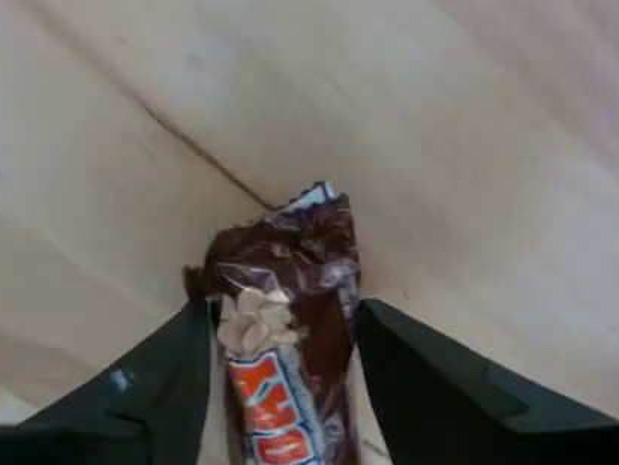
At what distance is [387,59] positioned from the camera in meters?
0.099

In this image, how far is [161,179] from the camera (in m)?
0.104

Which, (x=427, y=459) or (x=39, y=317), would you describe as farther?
(x=39, y=317)

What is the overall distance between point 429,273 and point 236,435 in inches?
2.20

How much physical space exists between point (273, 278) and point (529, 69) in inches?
2.54

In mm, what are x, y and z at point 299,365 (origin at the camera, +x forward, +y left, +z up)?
(94, 2, -26)

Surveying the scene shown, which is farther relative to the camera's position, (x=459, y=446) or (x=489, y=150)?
(x=489, y=150)

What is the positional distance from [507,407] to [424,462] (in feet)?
0.071

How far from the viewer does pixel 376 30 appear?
0.097 metres

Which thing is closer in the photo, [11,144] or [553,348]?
[11,144]

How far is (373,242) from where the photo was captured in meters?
0.112

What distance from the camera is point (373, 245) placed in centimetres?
11.2

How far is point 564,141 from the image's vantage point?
0.350ft

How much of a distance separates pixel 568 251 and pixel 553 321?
18 mm

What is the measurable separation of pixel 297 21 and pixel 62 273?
0.078 meters

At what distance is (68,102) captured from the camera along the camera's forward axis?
97 mm

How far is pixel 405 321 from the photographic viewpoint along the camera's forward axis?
9.7 cm

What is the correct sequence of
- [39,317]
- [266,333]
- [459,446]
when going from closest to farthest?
[459,446], [266,333], [39,317]

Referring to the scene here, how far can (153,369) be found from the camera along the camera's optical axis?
69 mm

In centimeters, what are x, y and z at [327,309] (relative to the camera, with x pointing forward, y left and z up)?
(9.4, -0.3, -1.5)

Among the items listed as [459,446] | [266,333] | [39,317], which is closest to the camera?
[459,446]

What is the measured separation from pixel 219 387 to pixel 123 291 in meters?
0.033

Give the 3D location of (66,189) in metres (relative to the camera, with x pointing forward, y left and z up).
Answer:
(0.104, 0.054, 0.010)
